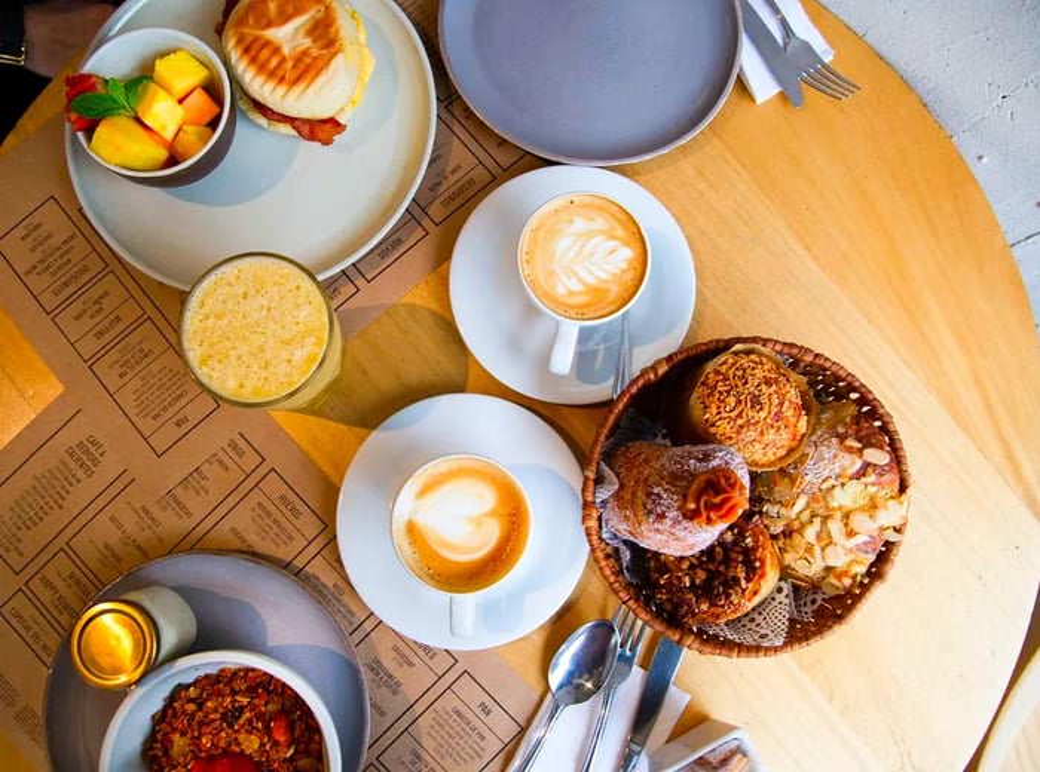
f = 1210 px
1. With the gripper opened to 30 cm, will the white saucer at column 496, row 444 fit between the fingers? Write 1 for yes and 0 for no.
1
2. how far apart the glass of orange juice at column 260, row 333 and the espresso cup at column 581, row 266
(Unit: centimeters) Roughly is fine.
19 cm.
3. Before I do anything, I need to know how wide the espresso cup at column 581, row 266 is. (Unit: centimeters) Roughly is fine.
8 cm.
4. the glass of orange juice at column 260, row 333, width
(Unit: centimeters) Roughly is fine.
9 cm.
